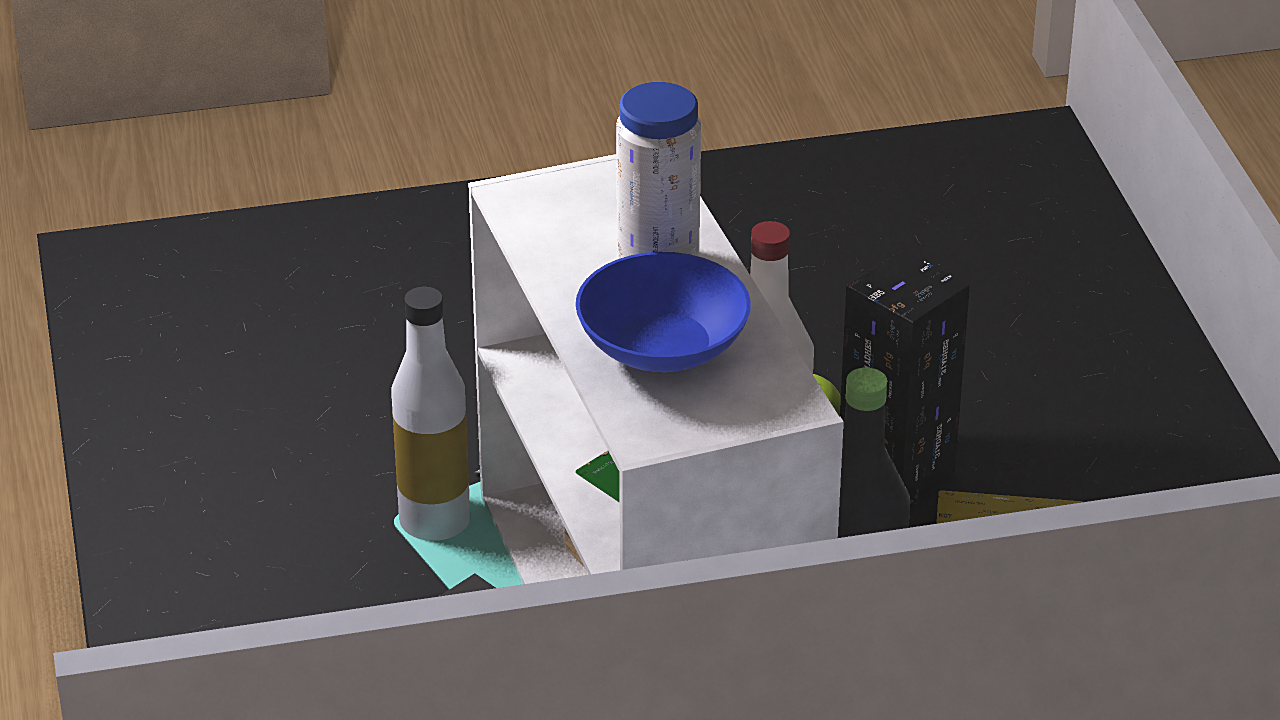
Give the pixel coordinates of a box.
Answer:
(915,358)

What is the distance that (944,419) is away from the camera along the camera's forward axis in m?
2.68

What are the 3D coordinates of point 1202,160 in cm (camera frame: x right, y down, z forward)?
(50.0, -17.7, 283.6)

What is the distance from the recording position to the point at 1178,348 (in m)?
2.87

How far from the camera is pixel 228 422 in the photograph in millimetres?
2789

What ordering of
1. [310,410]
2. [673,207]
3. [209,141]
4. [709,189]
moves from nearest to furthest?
1. [673,207]
2. [310,410]
3. [709,189]
4. [209,141]

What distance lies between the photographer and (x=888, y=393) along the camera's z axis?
263.5 cm

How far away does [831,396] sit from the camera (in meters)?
2.73

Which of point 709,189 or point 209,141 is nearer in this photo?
point 709,189

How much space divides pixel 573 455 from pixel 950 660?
606 millimetres

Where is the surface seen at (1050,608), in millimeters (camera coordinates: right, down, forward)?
(250, 151, 1939)

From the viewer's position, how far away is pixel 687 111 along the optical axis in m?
2.32

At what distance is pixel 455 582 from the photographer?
2.62 meters

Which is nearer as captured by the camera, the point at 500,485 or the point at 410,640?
the point at 410,640

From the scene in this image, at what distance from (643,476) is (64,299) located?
34.71 inches

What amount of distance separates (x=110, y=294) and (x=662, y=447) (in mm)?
858

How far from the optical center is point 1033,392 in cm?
282.2

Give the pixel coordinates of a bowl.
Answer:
(663,310)

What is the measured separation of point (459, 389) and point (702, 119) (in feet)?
5.60
